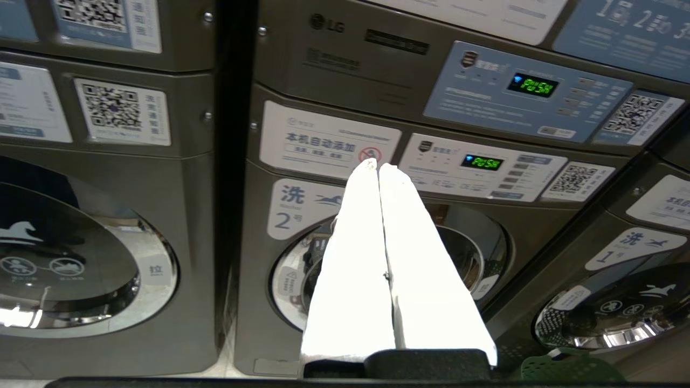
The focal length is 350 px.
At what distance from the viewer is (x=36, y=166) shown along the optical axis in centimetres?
50.3

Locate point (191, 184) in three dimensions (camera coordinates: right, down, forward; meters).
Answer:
(-0.248, -0.023, 0.566)

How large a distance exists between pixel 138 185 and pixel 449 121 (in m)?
0.475

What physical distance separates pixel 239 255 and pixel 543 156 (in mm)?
630

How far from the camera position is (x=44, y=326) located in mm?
780

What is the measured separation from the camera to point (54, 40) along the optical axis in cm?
38.4

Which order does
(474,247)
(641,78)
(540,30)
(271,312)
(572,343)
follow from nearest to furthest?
(540,30) → (641,78) → (474,247) → (271,312) → (572,343)

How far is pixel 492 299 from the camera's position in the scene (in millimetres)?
1020

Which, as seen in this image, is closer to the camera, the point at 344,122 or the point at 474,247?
the point at 344,122

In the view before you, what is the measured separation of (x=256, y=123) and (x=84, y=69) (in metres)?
0.206

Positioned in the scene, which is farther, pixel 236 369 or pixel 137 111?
pixel 236 369

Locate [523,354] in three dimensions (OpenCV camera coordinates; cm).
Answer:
(55.1, 48.5, 111.0)

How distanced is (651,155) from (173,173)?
827mm

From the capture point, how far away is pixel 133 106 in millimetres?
453

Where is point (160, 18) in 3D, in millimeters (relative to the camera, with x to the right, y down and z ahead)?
(-203, -196, 385)

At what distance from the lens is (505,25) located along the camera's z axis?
16.21 inches

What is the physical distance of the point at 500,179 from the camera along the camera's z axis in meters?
0.595

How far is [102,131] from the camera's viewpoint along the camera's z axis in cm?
47.3

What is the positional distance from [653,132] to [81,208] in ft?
3.063

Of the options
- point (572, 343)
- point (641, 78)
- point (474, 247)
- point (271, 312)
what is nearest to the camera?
point (641, 78)

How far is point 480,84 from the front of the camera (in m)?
0.462

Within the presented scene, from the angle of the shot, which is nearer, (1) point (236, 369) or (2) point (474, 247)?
(2) point (474, 247)

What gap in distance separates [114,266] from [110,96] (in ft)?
1.299
